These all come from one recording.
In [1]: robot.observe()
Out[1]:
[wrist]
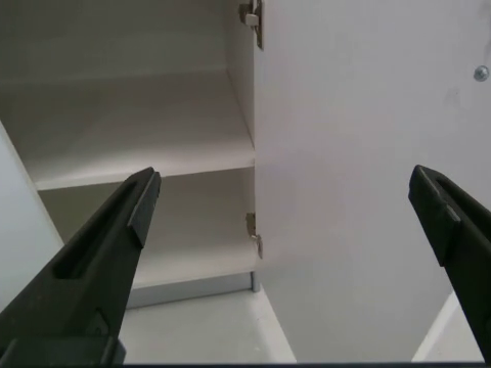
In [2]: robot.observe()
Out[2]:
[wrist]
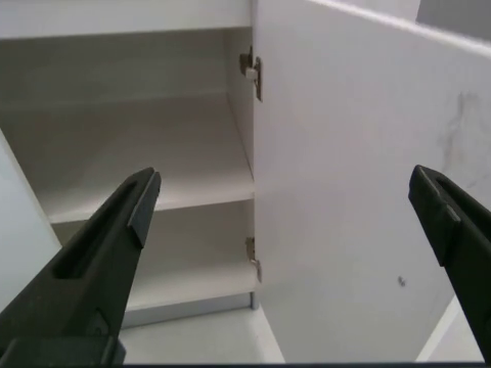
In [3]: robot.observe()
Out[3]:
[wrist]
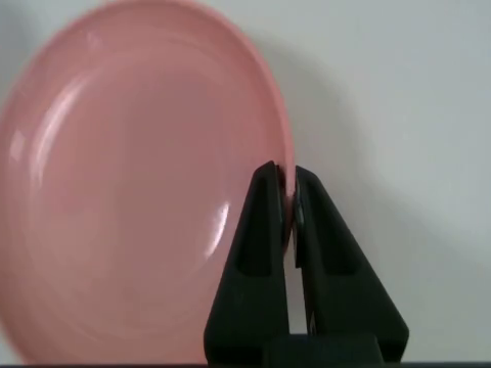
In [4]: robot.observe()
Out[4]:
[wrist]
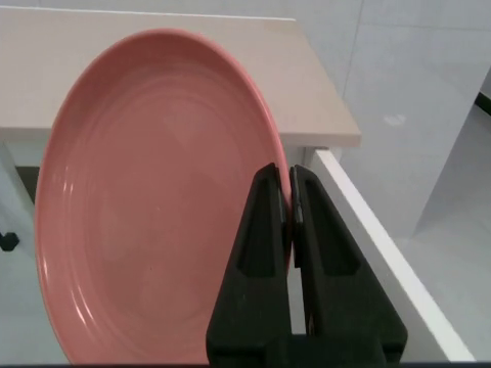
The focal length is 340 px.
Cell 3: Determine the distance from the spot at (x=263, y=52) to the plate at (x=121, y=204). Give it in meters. 0.111 m.
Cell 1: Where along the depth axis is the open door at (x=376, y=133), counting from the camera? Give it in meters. 0.262 m.
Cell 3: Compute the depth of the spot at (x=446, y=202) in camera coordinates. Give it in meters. 0.144 m.
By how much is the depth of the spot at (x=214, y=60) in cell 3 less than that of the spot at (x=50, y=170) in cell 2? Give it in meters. 0.550 m.
